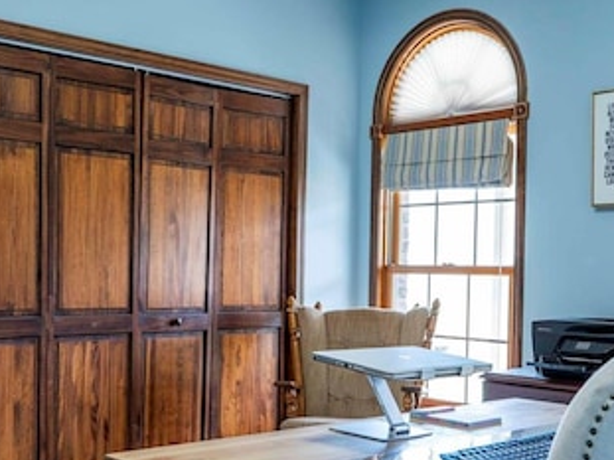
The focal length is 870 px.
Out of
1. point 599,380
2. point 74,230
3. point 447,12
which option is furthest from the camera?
point 447,12

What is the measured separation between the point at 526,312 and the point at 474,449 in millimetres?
2410

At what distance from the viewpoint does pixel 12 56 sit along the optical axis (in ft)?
12.1

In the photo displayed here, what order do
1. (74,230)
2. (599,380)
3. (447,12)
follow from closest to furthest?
(599,380) < (74,230) < (447,12)

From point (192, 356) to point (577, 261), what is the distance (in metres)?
1.89

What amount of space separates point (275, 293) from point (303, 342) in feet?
2.33

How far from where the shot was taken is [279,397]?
15.1 ft

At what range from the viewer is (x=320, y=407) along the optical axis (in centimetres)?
390

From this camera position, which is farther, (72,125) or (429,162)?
(429,162)

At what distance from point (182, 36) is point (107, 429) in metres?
1.90

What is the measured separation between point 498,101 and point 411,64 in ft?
2.13

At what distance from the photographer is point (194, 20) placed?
428 cm

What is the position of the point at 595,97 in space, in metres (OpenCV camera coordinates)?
(1.29, -0.59, 3.91)

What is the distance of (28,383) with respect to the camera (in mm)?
3675

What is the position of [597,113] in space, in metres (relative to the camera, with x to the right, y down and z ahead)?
(1.29, -0.52, 3.90)

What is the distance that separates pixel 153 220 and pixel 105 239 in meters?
0.27

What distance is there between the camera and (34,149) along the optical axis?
3732mm

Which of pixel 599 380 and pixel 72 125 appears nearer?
pixel 599 380

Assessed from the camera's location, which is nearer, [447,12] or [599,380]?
[599,380]

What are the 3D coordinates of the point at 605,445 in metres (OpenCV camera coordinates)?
(0.45, 0.33, 1.29)

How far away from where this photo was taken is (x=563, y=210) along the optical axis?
13.2 ft

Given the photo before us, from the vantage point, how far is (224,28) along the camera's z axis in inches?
173

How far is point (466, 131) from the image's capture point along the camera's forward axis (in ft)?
14.7
